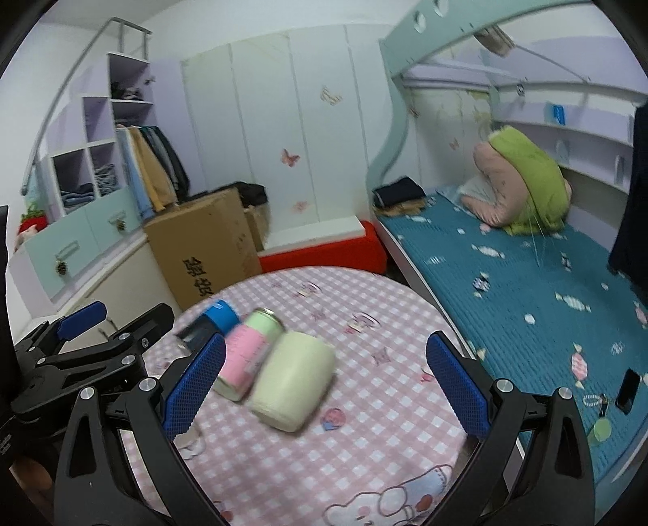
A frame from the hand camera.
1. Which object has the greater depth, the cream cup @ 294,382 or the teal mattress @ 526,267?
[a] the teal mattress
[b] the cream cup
[a] the teal mattress
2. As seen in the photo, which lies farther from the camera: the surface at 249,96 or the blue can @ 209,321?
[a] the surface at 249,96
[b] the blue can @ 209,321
[a] the surface at 249,96
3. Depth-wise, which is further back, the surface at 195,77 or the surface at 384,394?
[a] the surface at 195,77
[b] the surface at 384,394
[a] the surface at 195,77
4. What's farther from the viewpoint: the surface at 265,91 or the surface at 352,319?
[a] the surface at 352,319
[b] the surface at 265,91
[b] the surface at 265,91
